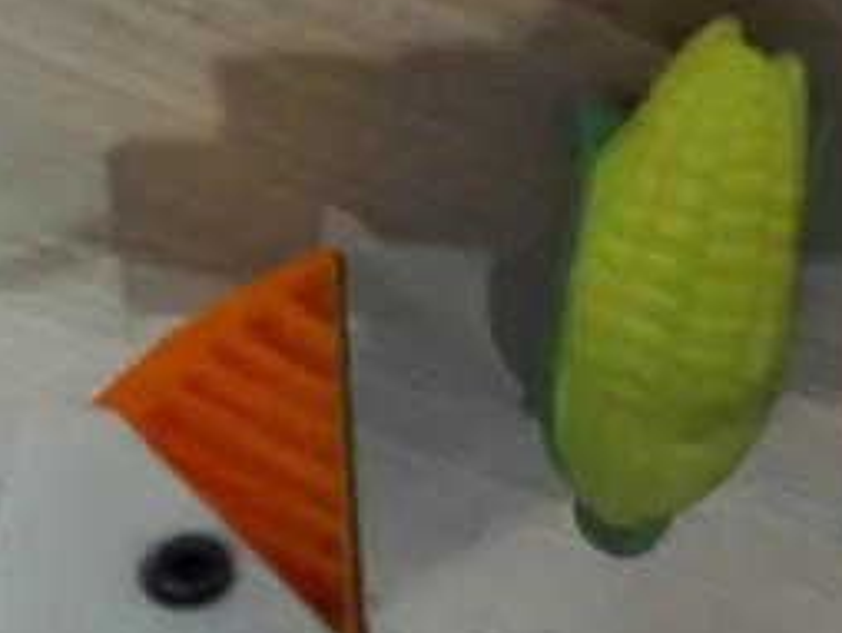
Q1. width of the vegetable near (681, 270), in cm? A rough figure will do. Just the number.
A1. 3

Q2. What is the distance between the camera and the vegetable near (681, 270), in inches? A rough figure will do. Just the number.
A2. 7

